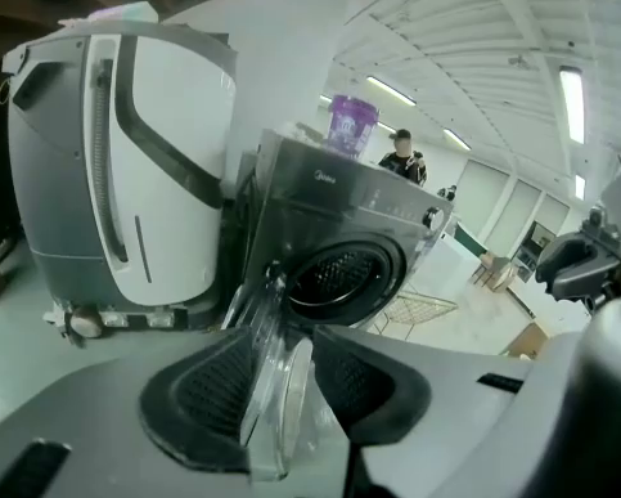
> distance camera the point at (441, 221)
54.2 centimeters
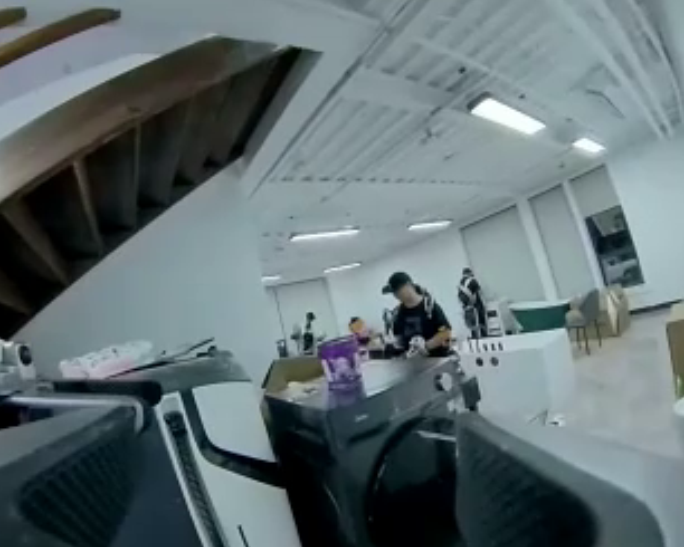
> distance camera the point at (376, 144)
310.5 centimeters
